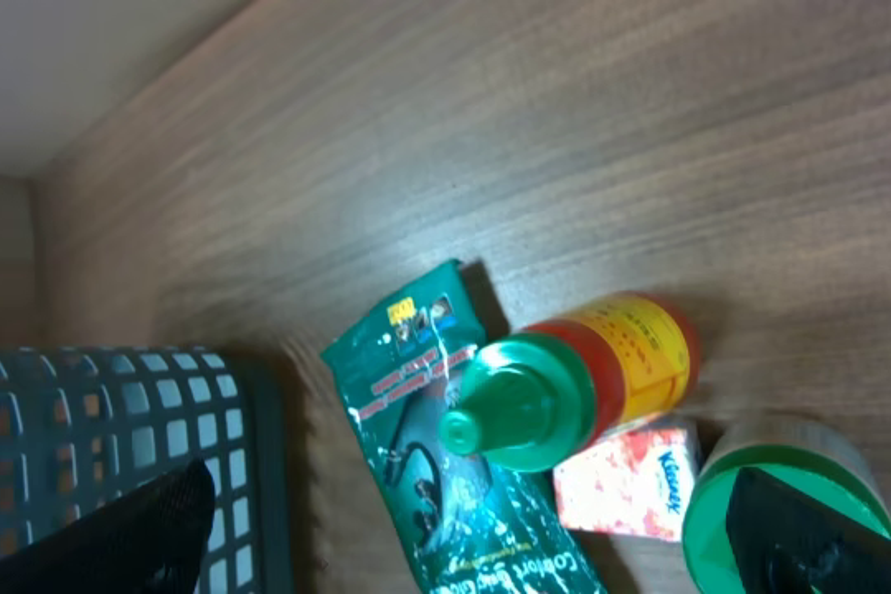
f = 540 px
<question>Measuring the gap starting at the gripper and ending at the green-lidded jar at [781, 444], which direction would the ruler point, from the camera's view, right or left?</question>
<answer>right</answer>
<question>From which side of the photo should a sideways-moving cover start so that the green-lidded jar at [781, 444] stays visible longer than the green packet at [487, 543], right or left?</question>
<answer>left</answer>
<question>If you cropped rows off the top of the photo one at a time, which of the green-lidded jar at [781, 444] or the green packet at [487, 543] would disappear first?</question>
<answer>the green-lidded jar</answer>
